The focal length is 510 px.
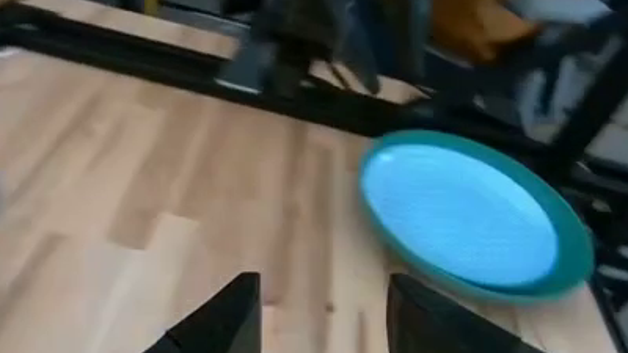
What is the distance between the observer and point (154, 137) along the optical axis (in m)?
0.562

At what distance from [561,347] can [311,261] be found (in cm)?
24.4

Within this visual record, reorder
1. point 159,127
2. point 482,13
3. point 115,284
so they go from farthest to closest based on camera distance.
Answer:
point 482,13, point 159,127, point 115,284

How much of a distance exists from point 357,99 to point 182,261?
1.205 feet

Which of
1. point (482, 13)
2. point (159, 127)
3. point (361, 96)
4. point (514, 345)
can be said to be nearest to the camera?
point (514, 345)

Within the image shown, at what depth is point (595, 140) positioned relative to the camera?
2.200 feet

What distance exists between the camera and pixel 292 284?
455mm

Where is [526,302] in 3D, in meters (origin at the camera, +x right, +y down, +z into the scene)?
(0.188, 0.113, 0.467)

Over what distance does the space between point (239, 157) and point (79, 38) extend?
29.1 cm

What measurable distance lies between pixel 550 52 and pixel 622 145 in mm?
2160

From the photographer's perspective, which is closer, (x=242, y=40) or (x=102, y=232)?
(x=102, y=232)

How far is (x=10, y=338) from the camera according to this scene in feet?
1.113

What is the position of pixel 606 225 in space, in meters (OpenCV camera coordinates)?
(0.398, 0.068, 0.732)

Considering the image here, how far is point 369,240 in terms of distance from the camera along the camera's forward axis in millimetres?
529

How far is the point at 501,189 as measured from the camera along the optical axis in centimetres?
61.0

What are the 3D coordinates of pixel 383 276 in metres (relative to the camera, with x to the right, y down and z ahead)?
(0.066, 0.097, 0.494)

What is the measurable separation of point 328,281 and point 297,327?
6.3 centimetres

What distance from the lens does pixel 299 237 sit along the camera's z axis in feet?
1.647

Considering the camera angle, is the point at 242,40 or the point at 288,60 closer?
the point at 288,60

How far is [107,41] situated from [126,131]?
18.3 cm

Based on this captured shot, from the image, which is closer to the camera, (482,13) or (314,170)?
(314,170)

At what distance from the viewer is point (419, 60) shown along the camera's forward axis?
314mm

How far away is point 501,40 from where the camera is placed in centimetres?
133.3
